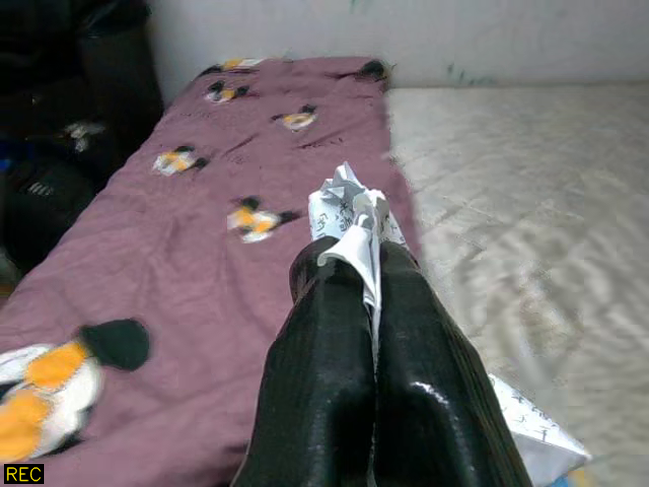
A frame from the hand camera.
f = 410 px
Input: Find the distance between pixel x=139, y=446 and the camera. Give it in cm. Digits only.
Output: 35.2
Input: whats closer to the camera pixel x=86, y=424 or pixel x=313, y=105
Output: pixel x=86, y=424
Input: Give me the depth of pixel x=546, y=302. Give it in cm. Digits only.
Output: 56.6
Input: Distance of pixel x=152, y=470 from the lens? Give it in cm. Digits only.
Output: 33.7
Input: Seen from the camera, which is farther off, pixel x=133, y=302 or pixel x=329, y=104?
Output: pixel x=329, y=104
